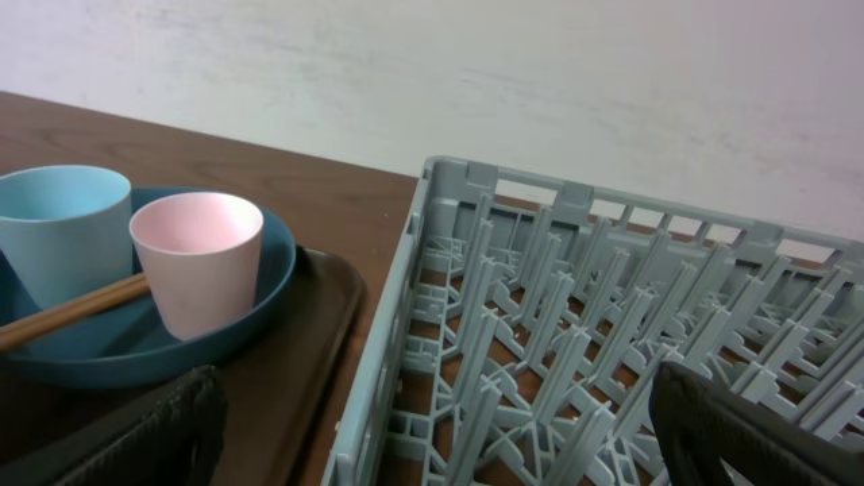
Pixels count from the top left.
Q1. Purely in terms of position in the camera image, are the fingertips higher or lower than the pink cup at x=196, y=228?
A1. In the camera image, the fingertips appear lower than the pink cup at x=196, y=228.

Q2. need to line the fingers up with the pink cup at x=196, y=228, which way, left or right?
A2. It's left for the pink cup at x=196, y=228.

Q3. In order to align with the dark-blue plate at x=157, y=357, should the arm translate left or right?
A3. Confirmed: left.

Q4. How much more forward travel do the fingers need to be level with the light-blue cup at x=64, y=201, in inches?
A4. 8.1 in forward.

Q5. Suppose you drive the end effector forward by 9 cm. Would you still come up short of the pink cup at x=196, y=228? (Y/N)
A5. Y

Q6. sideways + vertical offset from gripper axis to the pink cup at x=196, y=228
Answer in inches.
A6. It's 6.4 in left and 1.8 in down in the gripper's frame.

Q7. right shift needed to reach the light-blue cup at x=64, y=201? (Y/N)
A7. N

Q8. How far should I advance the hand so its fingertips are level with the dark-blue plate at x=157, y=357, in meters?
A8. Close to 0.112 m.

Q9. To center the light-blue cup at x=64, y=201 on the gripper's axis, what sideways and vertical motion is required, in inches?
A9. Shift 9.8 in left and 1.1 in down.

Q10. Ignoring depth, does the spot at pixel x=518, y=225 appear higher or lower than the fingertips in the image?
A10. The spot at pixel x=518, y=225 is higher in the image.

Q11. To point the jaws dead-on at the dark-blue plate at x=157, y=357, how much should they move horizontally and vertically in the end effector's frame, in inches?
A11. It's 5.7 in left and 3.2 in down.

